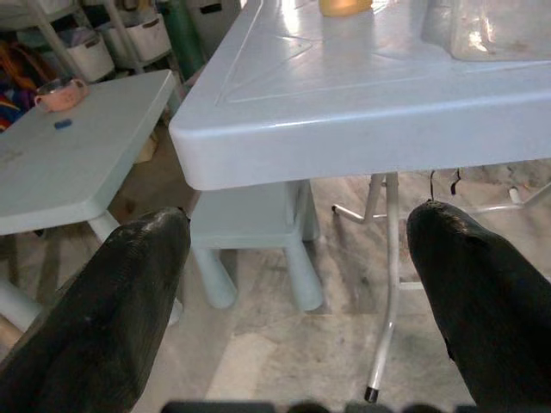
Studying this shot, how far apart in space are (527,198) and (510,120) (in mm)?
1092

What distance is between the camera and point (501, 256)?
68 mm

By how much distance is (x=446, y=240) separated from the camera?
81 millimetres

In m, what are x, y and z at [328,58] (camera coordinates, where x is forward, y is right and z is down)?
(0.269, 0.038, -0.114)

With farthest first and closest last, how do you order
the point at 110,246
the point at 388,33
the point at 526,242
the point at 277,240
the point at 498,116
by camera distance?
the point at 526,242 → the point at 277,240 → the point at 388,33 → the point at 498,116 → the point at 110,246

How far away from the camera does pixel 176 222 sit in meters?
0.093

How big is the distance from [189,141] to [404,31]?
196 mm

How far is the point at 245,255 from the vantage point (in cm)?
109.2

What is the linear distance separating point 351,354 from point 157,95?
2.934ft

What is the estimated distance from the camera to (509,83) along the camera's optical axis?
191 mm

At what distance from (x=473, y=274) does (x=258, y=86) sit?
0.687 feet

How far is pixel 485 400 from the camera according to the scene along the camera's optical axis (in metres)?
0.068

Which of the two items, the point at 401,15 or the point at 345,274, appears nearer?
the point at 401,15

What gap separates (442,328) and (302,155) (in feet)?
0.473

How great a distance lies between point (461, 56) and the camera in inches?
8.87

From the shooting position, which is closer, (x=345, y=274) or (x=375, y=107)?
(x=375, y=107)

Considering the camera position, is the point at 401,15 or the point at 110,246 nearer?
the point at 110,246

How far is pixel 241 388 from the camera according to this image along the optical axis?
0.818 m

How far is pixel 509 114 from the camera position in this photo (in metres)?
0.186

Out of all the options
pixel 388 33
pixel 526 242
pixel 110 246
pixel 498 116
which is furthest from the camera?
pixel 526 242

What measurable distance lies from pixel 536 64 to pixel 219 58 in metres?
0.235

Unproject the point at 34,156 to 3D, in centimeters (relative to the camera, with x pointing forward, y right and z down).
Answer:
(90.5, -63.3, -13.1)

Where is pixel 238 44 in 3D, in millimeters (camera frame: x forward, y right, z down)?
(339, -39, -157)
